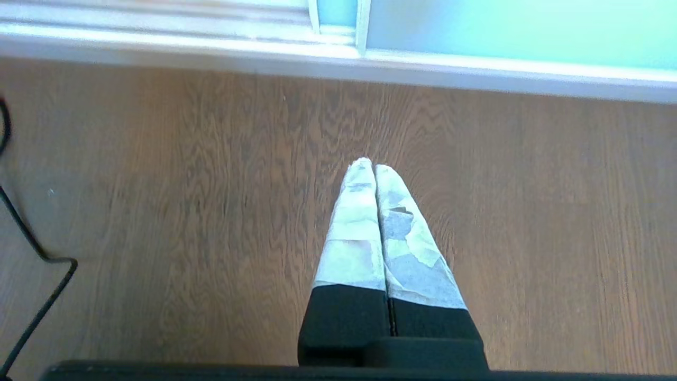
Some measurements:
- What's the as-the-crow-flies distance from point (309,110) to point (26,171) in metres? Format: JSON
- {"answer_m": 0.571}
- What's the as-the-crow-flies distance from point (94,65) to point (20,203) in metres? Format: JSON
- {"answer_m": 0.309}
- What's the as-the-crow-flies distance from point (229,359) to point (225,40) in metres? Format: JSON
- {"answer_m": 0.588}
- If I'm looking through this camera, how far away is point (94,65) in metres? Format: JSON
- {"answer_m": 0.699}
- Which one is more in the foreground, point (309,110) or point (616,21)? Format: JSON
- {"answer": "point (616,21)"}
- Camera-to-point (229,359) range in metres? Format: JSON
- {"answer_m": 0.612}
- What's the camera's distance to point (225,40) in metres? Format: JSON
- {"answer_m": 0.634}
